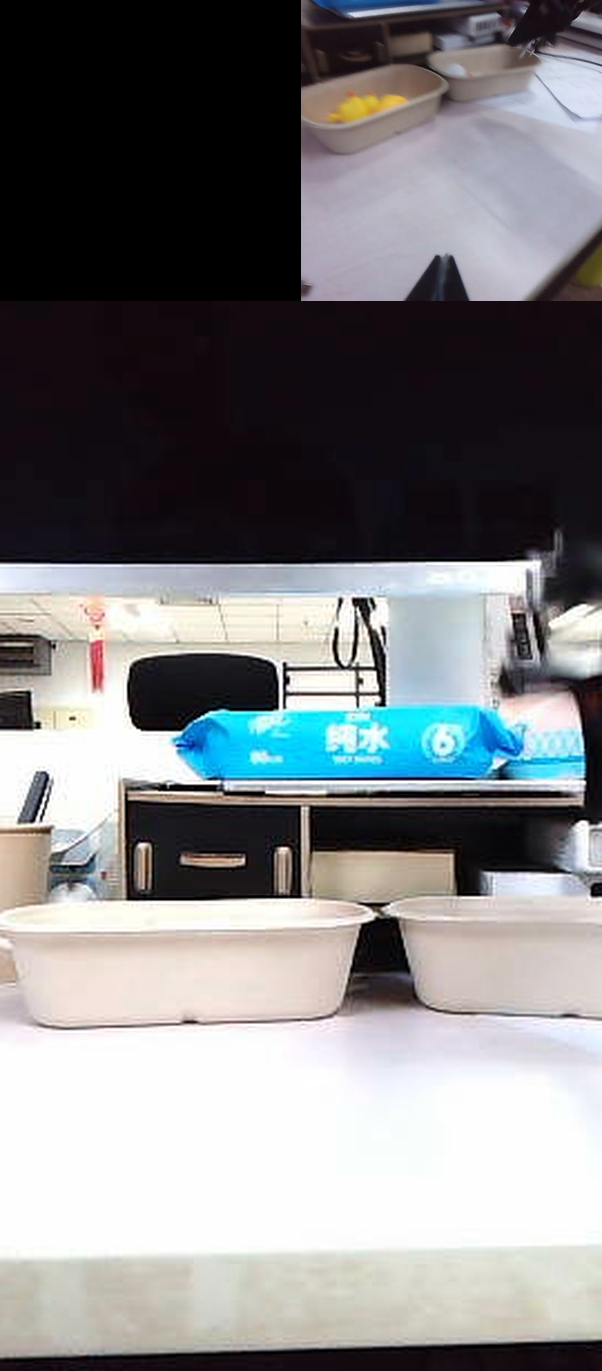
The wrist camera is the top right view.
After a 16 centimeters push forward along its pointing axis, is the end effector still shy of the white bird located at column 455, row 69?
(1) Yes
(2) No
(1) Yes
